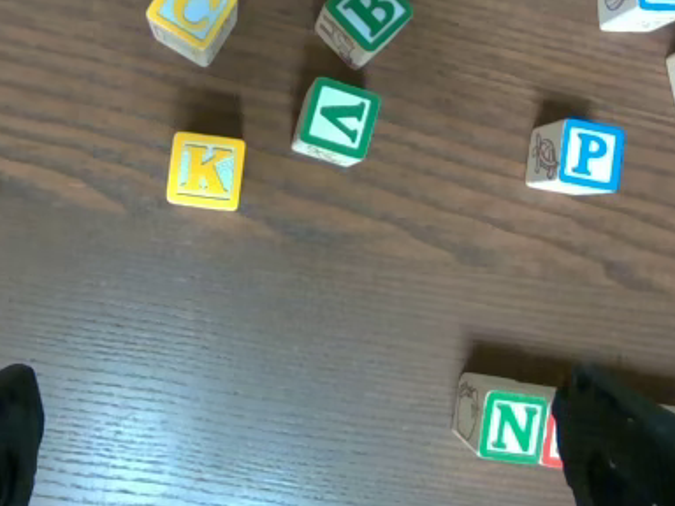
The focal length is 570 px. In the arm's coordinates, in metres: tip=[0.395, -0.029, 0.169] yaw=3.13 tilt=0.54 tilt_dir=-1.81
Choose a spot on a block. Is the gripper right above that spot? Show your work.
Block: pixel (190, 13)
Going straight down, the gripper lands at: (240, 294)
Gap right in the picture: about -0.025 m
Gap up in the picture: about 0.122 m
Picture right, in the arm's axes = (cos(yaw), sin(yaw)) = (cos(3.13), sin(3.13)) = (-1.000, 0.012)
Picture up, in the arm's axes = (-sin(yaw), cos(yaw)) = (-0.012, -1.000)
Move = gap right * picture right + gap up * picture up = -0.025 * (-1.000, 0.012) + 0.122 * (-0.012, -1.000) = (0.024, -0.122) m
Target = tip + move = (0.395, -0.029) + (0.024, -0.122) = (0.419, -0.151) m
Distance to move = sqrt(0.024^2 + (-0.122)^2) = 0.124 m
Lined up (within 0.02 m)? 0.124 >= 0.02, so no
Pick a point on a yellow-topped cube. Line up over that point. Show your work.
Yellow-topped cube: pixel (206, 164)
Going straight down, the gripper lands at: (240, 294)
Gap right in the picture: about -0.017 m
Gap up in the picture: about 0.057 m
Picture right, in the arm's axes = (cos(yaw), sin(yaw)) = (cos(3.13), sin(3.13)) = (-1.000, 0.012)
Picture up, in the arm's axes = (-sin(yaw), cos(yaw)) = (-0.012, -1.000)
Move = gap right * picture right + gap up * picture up = -0.017 * (-1.000, 0.012) + 0.057 * (-0.012, -1.000) = (0.016, -0.057) m
Target = tip + move = (0.395, -0.029) + (0.016, -0.057) = (0.411, -0.086) m
Distance to move = sqrt(0.016^2 + (-0.057)^2) = 0.059 m
Lined up to begin with (within 0.02 m)? 0.059 >= 0.02, so no
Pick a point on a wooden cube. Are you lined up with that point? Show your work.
Wooden cube: pixel (366, 13)
Going straight down, the gripper lands at: (240, 294)
Gap right in the picture: about 0.052 m
Gap up in the picture: about 0.126 m
Picture right, in the arm's axes = (cos(yaw), sin(yaw)) = (cos(3.13), sin(3.13)) = (-1.000, 0.012)
Picture up, in the arm's axes = (-sin(yaw), cos(yaw)) = (-0.012, -1.000)
Move = gap right * picture right + gap up * picture up = 0.052 * (-1.000, 0.012) + 0.126 * (-0.012, -1.000) = (-0.054, -0.125) m
Target = tip + move = (0.395, -0.029) + (-0.054, -0.125) = (0.341, -0.154) m
Distance to move = sqrt((-0.054)^2 + (-0.125)^2) = 0.136 m
Lined up (within 0.02 m)? 0.136 >= 0.02, so no
